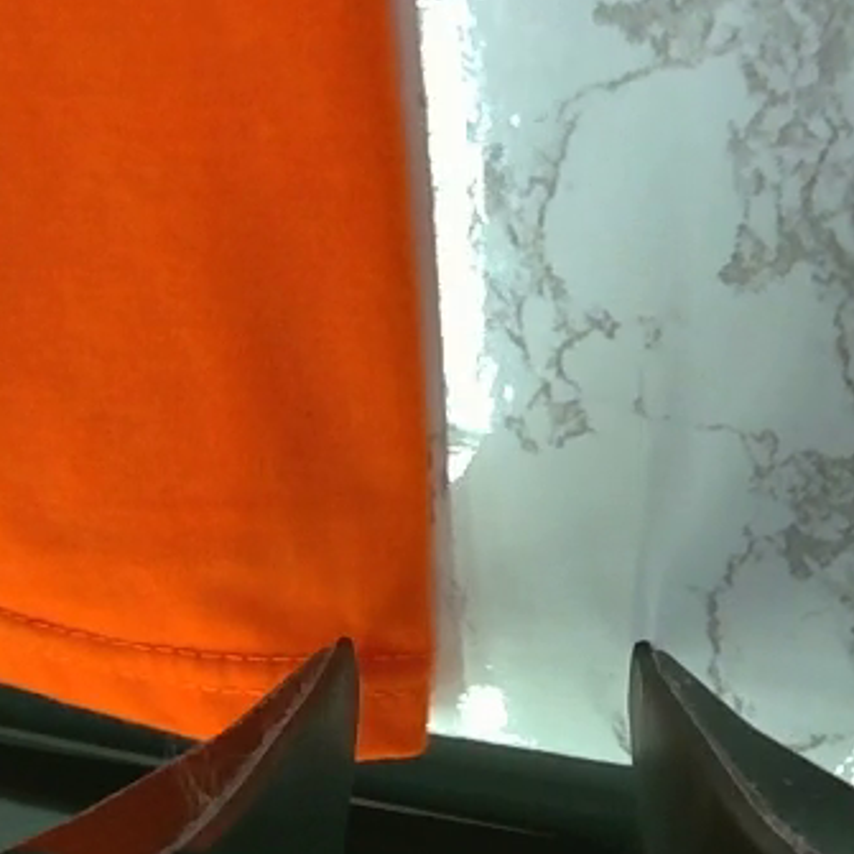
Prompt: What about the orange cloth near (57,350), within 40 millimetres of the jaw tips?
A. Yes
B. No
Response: B. No

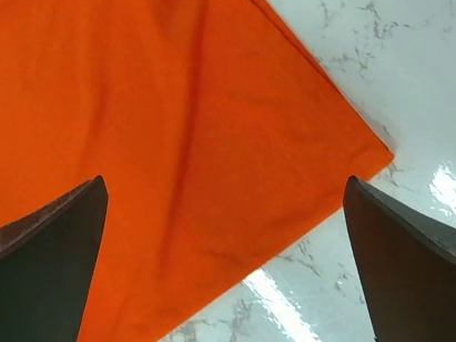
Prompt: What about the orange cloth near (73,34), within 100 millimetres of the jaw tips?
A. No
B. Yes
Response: A. No

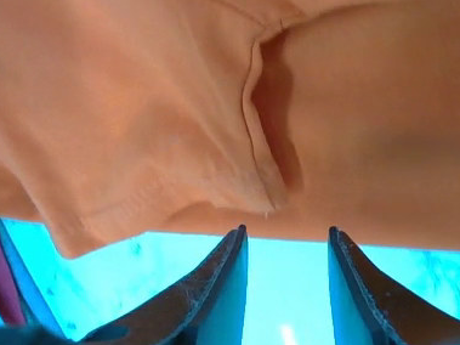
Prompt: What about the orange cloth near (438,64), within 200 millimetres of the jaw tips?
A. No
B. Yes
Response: B. Yes

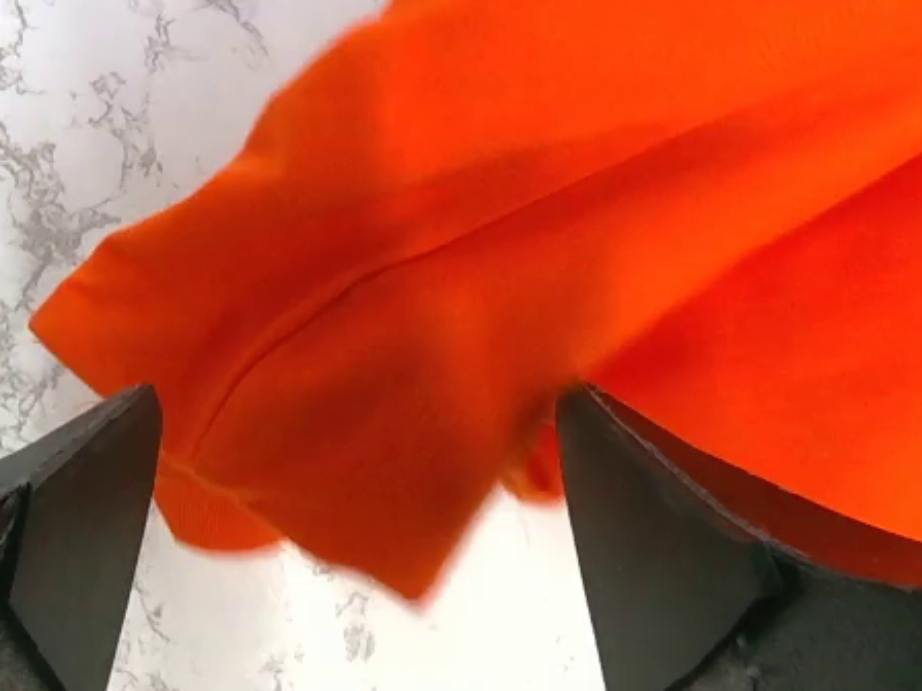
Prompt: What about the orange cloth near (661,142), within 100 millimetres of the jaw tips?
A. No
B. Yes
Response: B. Yes

